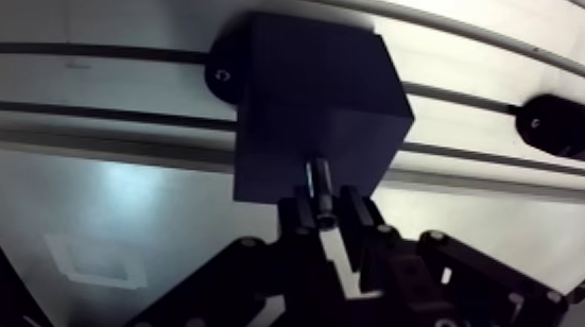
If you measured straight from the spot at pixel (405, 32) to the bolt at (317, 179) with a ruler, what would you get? 4.3 inches
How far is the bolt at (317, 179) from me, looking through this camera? 7.3 inches
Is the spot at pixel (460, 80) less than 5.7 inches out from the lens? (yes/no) no
